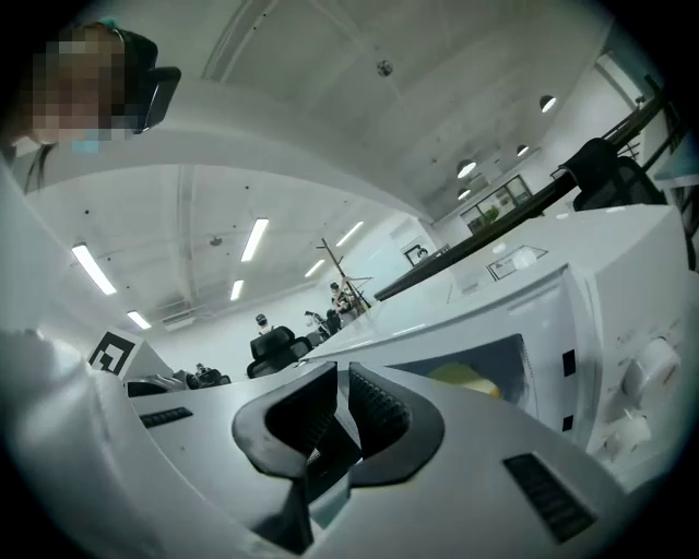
Relative to the camera, the spot at pixel (280, 339) sits at a depth of 113.6 centimetres.
From the look of it, the spot at pixel (409, 167) is 312.4 centimetres from the camera.
In the real scene, the spot at pixel (415, 408) and the spot at pixel (264, 191) are separated by 344.4 centimetres, point to point.
The spot at pixel (282, 168) sits 108.4 centimetres from the camera.
Along the camera's viewing axis, the spot at pixel (264, 191) is 263.3 centimetres out.
